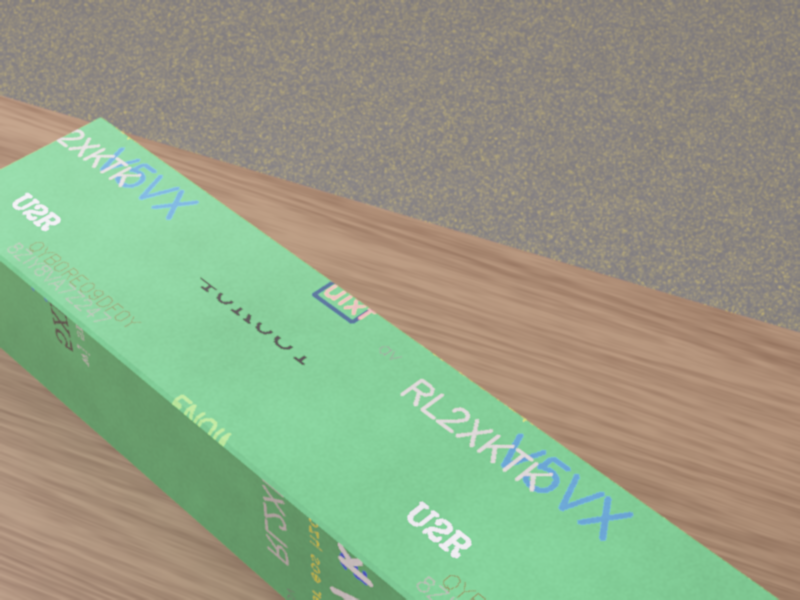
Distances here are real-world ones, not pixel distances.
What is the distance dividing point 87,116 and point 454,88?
428mm

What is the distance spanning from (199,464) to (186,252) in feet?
0.17

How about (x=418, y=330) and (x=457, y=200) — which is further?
(x=457, y=200)

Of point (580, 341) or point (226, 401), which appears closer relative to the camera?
point (226, 401)

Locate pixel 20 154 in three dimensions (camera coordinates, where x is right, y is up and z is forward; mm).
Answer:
(-105, 40, 434)

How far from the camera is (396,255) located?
1.329ft

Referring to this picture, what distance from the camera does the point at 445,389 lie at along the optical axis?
32.1cm

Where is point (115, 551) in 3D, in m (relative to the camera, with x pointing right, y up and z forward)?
(-0.061, -0.054, 0.335)

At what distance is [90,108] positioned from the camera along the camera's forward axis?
1811 mm

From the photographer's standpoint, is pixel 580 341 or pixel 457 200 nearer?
pixel 580 341

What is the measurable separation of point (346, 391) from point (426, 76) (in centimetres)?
157.0

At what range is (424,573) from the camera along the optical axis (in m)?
0.29

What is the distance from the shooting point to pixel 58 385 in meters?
0.36

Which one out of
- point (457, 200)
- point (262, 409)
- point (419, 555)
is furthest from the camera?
point (457, 200)

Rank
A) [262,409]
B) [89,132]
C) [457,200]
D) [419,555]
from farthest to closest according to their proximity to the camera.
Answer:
[457,200] → [89,132] → [262,409] → [419,555]

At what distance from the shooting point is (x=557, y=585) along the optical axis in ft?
0.94

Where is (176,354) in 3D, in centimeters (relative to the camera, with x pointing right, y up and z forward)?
(-4.7, -1.1, 32.7)

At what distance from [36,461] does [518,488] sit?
11.7cm

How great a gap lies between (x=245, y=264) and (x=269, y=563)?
0.222 feet

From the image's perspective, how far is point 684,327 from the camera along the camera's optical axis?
1.269 feet

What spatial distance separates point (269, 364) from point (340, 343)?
1.6 centimetres

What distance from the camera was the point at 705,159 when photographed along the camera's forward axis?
175.2 centimetres

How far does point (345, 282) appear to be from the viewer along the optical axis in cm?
39.7
